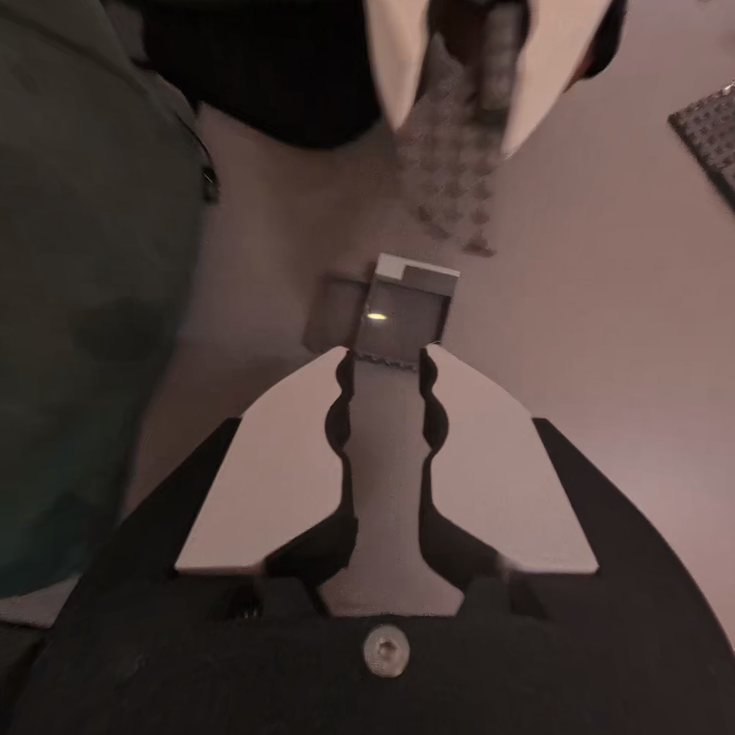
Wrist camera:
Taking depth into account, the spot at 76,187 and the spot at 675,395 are 33.1 centimetres apart.
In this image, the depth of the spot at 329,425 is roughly 9.4 centimetres.
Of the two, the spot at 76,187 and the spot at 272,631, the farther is the spot at 76,187.
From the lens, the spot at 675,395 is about 21.9 centimetres away.
